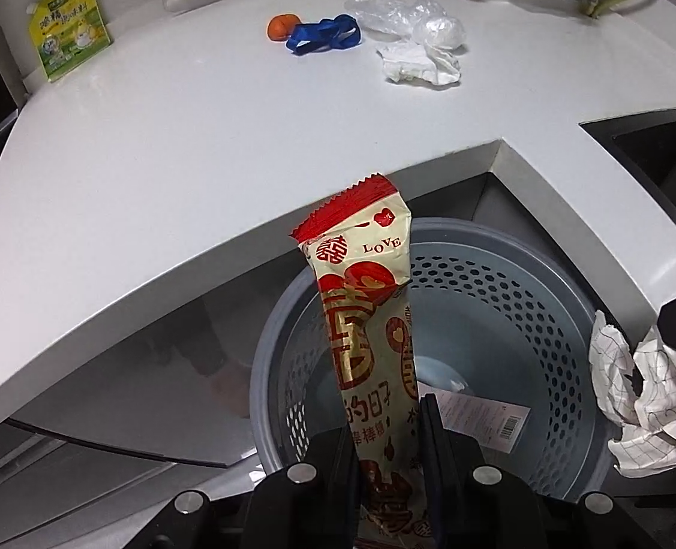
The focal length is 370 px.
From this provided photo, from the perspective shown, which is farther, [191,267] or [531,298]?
[531,298]

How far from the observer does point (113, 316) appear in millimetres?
193

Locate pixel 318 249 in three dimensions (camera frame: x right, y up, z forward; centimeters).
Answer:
(-0.5, 0.7, 10.4)

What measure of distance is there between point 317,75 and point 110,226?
20.8 centimetres

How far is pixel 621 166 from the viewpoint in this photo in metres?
0.23

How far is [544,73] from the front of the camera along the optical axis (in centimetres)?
30.4

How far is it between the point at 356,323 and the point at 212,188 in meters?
0.17

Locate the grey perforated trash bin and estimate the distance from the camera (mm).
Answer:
[550, 331], 275 mm

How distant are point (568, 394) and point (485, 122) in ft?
0.78

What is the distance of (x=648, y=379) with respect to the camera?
0.10 metres

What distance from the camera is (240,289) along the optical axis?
10.73 inches

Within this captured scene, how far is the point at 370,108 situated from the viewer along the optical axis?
0.854 ft

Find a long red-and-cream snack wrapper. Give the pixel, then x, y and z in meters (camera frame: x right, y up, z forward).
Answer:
[367,319], at (0.008, -0.011, 0.094)

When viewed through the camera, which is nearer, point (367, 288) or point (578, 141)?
point (367, 288)

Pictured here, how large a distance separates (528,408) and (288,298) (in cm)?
26.3

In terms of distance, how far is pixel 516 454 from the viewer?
29.5 cm

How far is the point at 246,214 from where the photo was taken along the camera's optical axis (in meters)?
0.21

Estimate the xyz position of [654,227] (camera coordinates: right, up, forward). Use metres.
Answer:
(0.229, 0.043, 0.196)

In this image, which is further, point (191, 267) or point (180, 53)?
point (180, 53)

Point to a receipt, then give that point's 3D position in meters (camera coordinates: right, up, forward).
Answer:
[478, 415], at (0.147, -0.149, 0.350)
